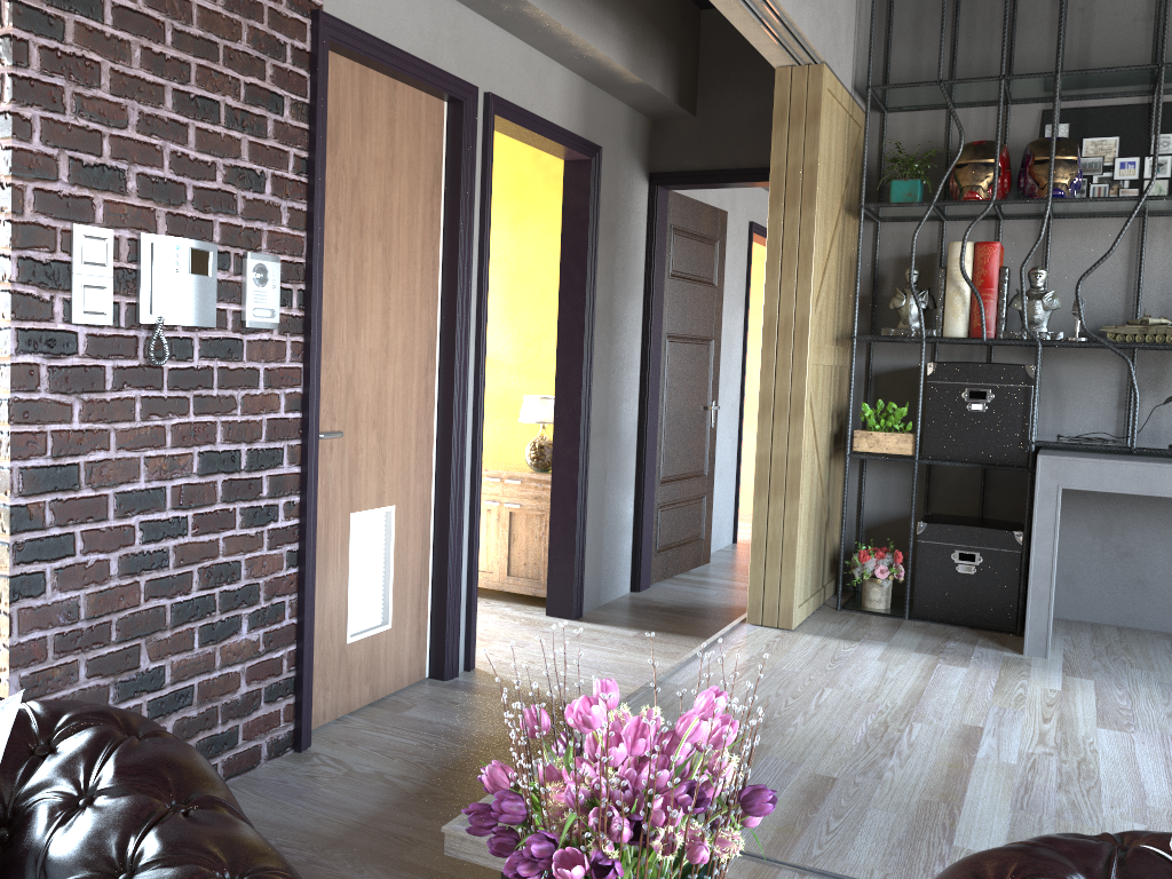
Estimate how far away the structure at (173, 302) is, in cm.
295.6
